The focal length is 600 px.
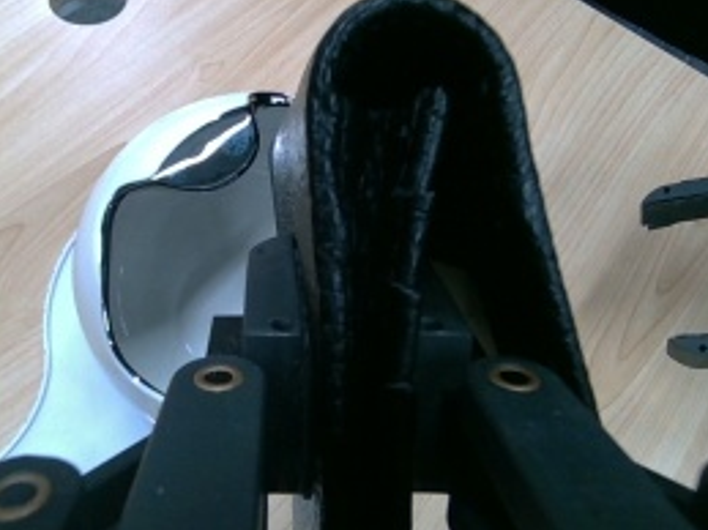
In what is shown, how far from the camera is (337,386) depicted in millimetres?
78

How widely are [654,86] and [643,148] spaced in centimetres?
5.7

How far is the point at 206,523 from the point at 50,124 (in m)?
0.321

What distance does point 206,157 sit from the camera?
18.8cm

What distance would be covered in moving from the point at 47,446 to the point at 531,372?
226mm

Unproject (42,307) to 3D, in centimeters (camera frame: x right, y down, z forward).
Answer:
(-15.1, 2.1, 27.0)

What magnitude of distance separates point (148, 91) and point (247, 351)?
0.299 metres

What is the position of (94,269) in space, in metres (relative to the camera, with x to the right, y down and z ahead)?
(-0.082, 0.001, 0.179)

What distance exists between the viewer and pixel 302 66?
0.365m

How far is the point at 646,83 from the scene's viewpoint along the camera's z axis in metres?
0.420

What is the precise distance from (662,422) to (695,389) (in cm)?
2.8

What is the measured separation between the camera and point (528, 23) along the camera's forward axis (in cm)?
42.2

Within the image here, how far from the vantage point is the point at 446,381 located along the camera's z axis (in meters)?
0.081

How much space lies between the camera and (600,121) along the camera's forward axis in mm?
397

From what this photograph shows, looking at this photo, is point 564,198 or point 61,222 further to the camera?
point 564,198

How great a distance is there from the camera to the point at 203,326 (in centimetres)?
26.8

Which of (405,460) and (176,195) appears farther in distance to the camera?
(176,195)

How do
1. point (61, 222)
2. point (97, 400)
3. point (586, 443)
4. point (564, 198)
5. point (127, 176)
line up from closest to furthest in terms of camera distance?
1. point (586, 443)
2. point (127, 176)
3. point (97, 400)
4. point (61, 222)
5. point (564, 198)

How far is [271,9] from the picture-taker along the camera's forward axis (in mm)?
380

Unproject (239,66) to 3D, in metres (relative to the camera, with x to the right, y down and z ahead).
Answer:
(-0.071, -0.122, 0.355)

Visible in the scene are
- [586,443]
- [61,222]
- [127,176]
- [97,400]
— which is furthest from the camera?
[61,222]

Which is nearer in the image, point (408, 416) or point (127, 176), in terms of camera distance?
point (408, 416)

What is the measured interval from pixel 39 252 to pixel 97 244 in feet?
0.416
